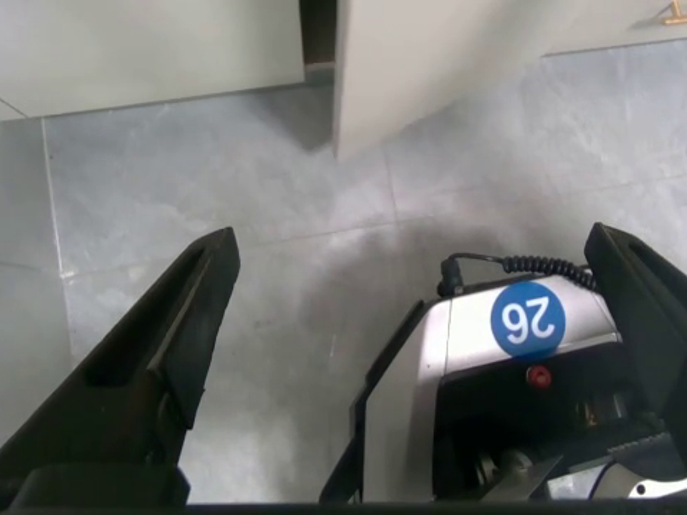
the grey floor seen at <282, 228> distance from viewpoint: 818 millimeters
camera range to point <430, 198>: 835 millimeters
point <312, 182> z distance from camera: 830 millimeters
